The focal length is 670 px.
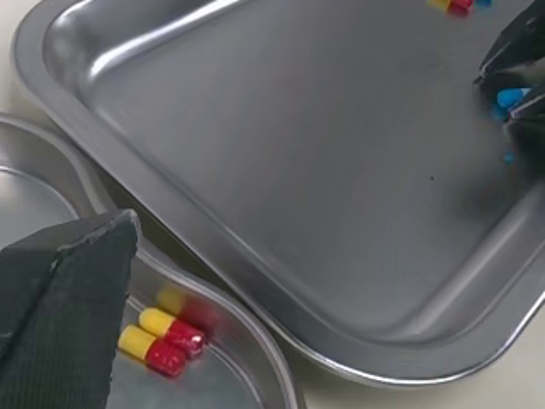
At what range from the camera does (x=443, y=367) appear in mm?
183

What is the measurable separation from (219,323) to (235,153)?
0.081 m

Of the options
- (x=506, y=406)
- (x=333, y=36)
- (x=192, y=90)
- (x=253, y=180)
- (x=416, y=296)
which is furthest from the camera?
(x=333, y=36)

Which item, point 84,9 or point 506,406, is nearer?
point 506,406

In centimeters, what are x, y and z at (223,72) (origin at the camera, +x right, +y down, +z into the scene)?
(-2.1, -5.6, 28.1)

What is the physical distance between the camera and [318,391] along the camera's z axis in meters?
0.194

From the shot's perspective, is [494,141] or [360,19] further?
[360,19]

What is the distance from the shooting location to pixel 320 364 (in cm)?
18.0

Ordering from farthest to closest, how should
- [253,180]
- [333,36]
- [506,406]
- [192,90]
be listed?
[333,36], [192,90], [253,180], [506,406]

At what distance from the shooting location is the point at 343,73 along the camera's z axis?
28.9cm

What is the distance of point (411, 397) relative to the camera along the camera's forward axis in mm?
195

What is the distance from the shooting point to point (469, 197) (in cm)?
25.2

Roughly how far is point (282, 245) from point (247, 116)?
63mm

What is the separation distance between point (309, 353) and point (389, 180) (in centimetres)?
9.5

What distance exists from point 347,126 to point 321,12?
76mm

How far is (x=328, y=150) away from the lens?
0.853 ft

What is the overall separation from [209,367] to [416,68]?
17.1 cm

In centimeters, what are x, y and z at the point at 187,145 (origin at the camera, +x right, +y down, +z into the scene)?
(-3.2, -2.3, 25.3)

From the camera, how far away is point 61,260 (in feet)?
0.255

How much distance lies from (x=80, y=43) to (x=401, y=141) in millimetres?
132

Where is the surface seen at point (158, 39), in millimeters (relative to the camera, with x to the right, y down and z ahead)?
(-49, -71, 287)

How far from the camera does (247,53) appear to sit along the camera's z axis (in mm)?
290

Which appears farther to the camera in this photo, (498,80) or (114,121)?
(498,80)
